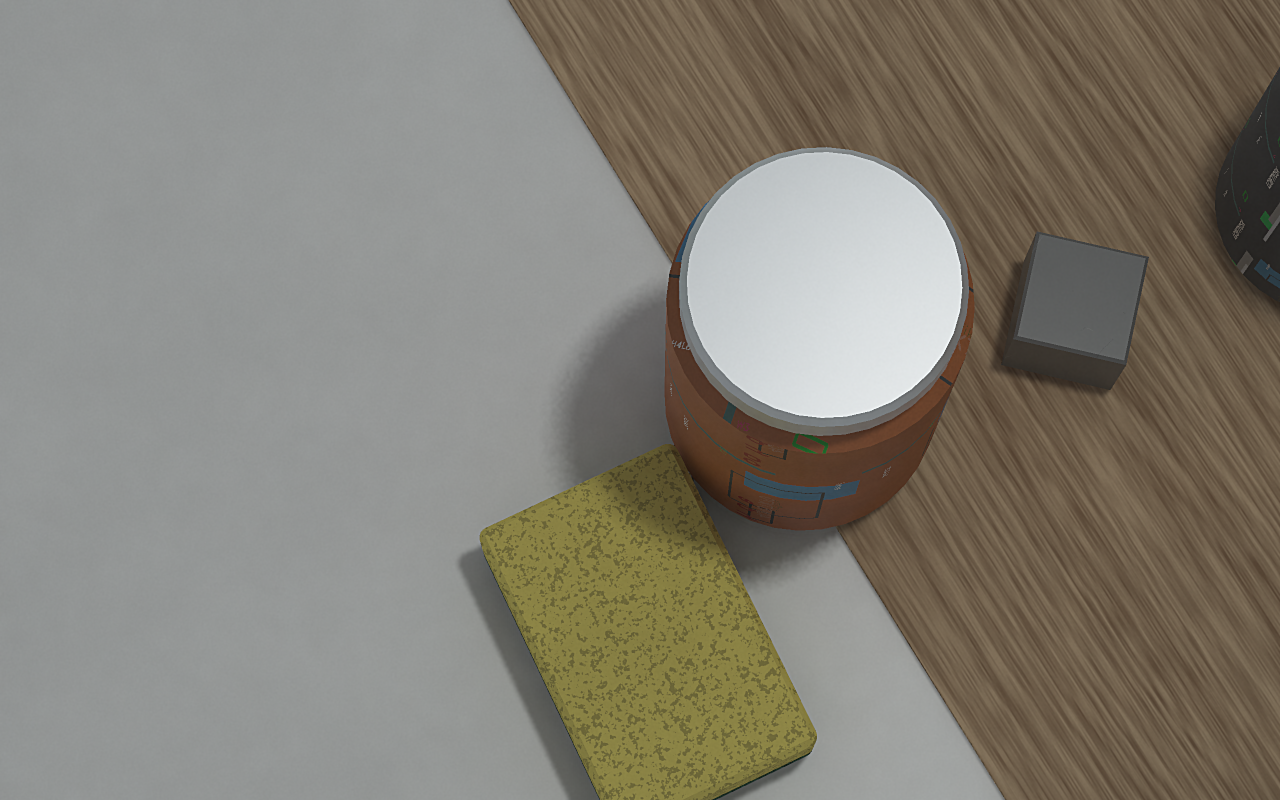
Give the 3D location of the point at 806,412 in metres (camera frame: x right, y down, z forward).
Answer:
(0.044, 0.003, 0.809)

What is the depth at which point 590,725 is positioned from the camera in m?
0.903

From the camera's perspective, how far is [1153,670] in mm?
932

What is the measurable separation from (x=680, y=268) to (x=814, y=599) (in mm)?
148

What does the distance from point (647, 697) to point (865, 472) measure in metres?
0.100

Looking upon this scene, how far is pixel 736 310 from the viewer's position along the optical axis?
0.816 meters

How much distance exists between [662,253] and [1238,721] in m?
0.228

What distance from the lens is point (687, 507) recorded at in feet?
3.011

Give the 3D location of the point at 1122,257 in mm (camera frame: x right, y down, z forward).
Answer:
(145, -43, 925)

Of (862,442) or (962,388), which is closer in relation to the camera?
(862,442)

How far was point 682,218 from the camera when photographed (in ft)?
3.165

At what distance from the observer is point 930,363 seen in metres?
0.812

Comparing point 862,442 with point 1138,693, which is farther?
point 1138,693

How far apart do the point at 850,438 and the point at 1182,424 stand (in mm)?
166

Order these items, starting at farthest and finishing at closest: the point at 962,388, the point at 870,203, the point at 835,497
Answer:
the point at 962,388
the point at 835,497
the point at 870,203

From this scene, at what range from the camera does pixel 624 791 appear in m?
0.899

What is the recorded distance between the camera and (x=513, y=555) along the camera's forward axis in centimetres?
91.5
